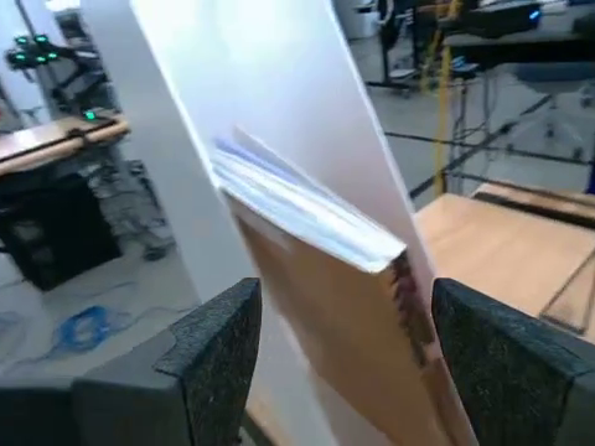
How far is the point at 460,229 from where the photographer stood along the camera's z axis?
485mm

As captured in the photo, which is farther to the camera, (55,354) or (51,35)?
(51,35)

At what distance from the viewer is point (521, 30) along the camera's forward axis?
84.7 cm

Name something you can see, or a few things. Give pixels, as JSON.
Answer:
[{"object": "book", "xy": [336, 273]}]

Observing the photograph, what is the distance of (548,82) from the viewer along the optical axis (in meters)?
2.314

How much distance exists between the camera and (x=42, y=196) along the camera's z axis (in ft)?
6.905

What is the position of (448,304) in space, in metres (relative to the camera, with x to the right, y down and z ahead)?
(0.037, 0.020, 0.095)

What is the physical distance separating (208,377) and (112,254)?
2556 millimetres

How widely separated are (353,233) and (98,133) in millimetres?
2184

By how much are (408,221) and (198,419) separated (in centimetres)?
15.6

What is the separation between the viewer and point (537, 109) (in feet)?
9.966

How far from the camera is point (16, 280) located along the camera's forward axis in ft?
7.807

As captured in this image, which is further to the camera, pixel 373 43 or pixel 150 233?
pixel 373 43

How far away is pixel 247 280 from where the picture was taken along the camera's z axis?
0.340ft

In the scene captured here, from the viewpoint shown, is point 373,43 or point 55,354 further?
point 373,43

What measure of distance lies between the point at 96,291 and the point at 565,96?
3.611 meters

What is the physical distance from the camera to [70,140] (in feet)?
6.459

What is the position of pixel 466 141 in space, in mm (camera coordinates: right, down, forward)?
(1211, -581, 2821)
